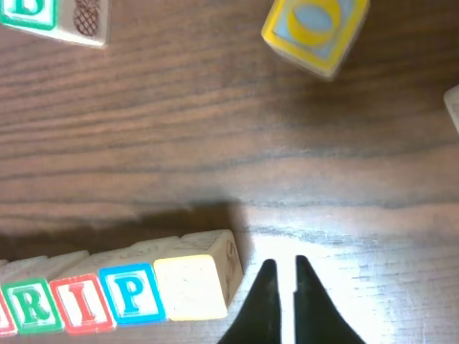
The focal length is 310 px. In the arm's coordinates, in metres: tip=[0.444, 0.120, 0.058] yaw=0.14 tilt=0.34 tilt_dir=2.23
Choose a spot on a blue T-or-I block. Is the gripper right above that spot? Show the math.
Blue T-or-I block: at (128, 281)
Spot straight below the gripper: (299, 222)
Offset right in the image ~ -0.078 m
Offset up in the image ~ -0.024 m
Image right, in the arm's axes = (cos(yaw), sin(yaw)) = (cos(0.14), sin(0.14)) = (0.990, 0.140)
Image up, in the arm's axes = (-sin(yaw), cos(yaw)) = (-0.140, 0.990)
Move = offset right * image right + offset up * image up = -0.078 * (0.990, 0.140) + (-0.024) * (-0.140, 0.990) = (-0.074, -0.035) m
New position = tip + move = (0.444, 0.120) + (-0.074, -0.035) = (0.370, 0.085) m
Length of the move = sqrt((-0.074)**2 + (-0.035)**2) = 0.082 m
Lined up (within 0.02 m)? 0.082 >= 0.02, so no
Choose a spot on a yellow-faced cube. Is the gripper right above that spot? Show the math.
Yellow-faced cube: at (311, 28)
Spot straight below the gripper: (299, 222)
Offset right in the image ~ 0.007 m
Offset up in the image ~ 0.083 m
Image right, in the arm's axes = (cos(yaw), sin(yaw)) = (cos(0.14), sin(0.14)) = (0.990, 0.140)
Image up, in the arm's axes = (-sin(yaw), cos(yaw)) = (-0.140, 0.990)
Move = offset right * image right + offset up * image up = 0.007 * (0.990, 0.140) + 0.083 * (-0.140, 0.990) = (-0.005, 0.083) m
New position = tip + move = (0.444, 0.120) + (-0.005, 0.083) = (0.439, 0.203) m
Length of the move = sqrt((-0.005)**2 + 0.083**2) = 0.083 m
Lined up (within 0.02 m)? 0.083 >= 0.02, so no
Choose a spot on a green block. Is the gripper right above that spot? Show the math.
Green block: at (34, 17)
Spot straight below the gripper: (299, 222)
Offset right in the image ~ -0.109 m
Offset up in the image ~ 0.093 m
Image right, in the arm's axes = (cos(yaw), sin(yaw)) = (cos(0.14), sin(0.14)) = (0.990, 0.140)
Image up, in the arm's axes = (-sin(yaw), cos(yaw)) = (-0.140, 0.990)
Move = offset right * image right + offset up * image up = -0.109 * (0.990, 0.140) + 0.093 * (-0.140, 0.990) = (-0.121, 0.077) m
New position = tip + move = (0.444, 0.120) + (-0.121, 0.077) = (0.323, 0.197) m
Length of the move = sqrt((-0.121)**2 + 0.077**2) = 0.143 m
Lined up (within 0.02 m)? 0.143 >= 0.02, so no
